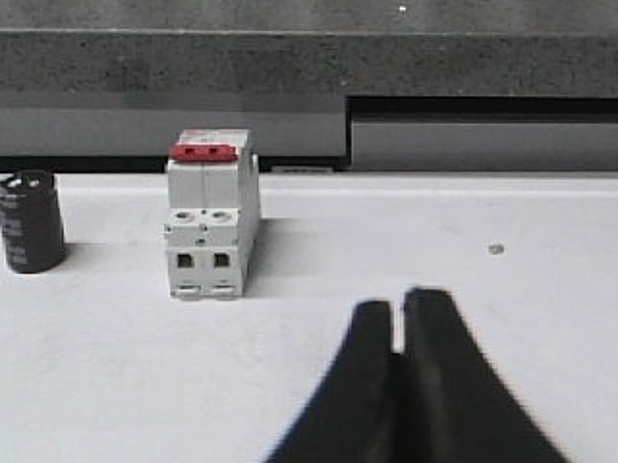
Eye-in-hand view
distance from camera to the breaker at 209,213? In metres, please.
0.463 metres
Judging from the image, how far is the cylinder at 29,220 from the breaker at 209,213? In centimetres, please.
9.5 centimetres
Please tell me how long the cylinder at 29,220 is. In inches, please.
2.1 inches
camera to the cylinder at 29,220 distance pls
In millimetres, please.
481 millimetres
